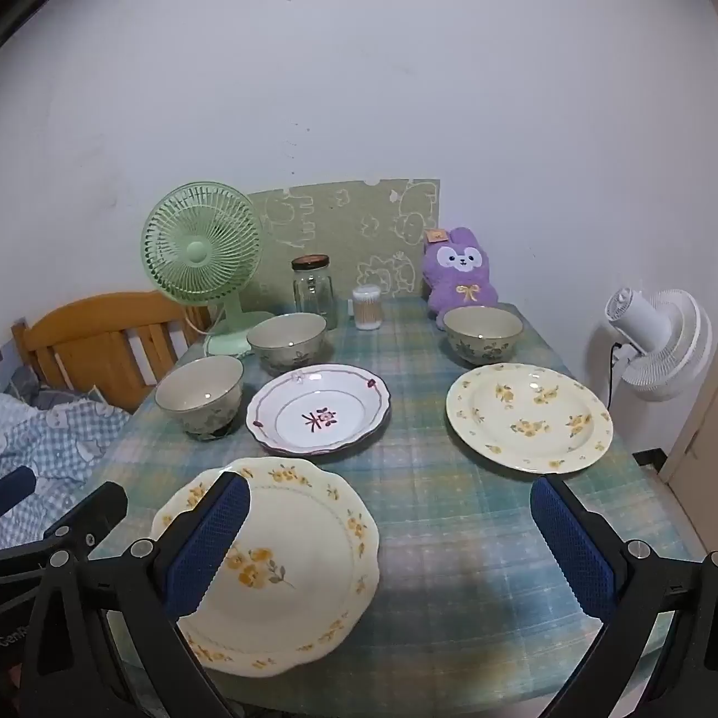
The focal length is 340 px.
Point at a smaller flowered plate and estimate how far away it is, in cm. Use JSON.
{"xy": [322, 407], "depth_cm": 43.4}
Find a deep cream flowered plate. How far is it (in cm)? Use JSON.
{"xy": [528, 417], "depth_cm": 40.0}
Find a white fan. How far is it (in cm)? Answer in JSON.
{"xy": [666, 330], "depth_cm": 57.1}
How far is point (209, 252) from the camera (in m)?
0.448
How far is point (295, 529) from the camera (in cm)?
27.8
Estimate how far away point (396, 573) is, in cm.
24.9
